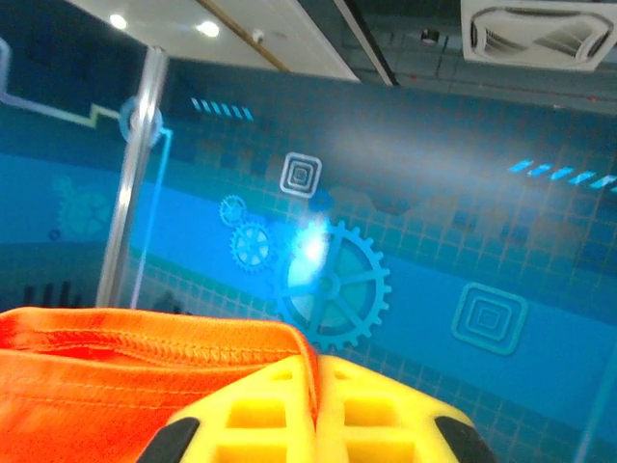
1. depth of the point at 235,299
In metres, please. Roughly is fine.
Around 0.93m.
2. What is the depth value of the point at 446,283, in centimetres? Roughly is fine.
Around 73cm.
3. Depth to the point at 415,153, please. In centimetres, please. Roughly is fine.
Around 76cm.
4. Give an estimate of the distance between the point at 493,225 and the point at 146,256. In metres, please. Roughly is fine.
Around 0.87m.
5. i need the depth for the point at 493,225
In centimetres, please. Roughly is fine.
Around 70cm.
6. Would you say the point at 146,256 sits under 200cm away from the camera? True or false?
True.
